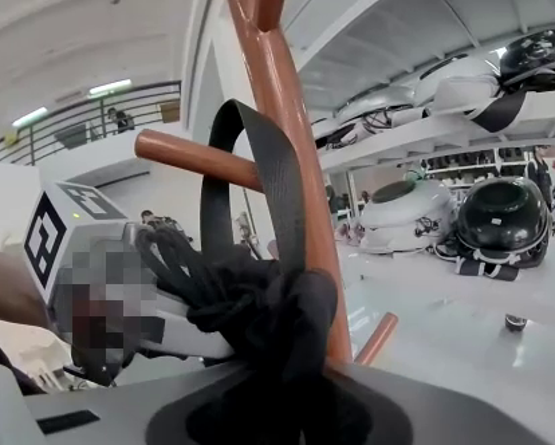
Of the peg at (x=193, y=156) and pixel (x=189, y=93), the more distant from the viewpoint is pixel (x=189, y=93).
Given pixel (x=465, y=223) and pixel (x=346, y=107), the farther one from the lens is pixel (x=346, y=107).
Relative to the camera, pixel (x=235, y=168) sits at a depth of 0.134m.
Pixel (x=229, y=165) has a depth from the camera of 0.134m.
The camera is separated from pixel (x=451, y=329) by 0.684m.
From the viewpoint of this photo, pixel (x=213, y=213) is 0.151m away.
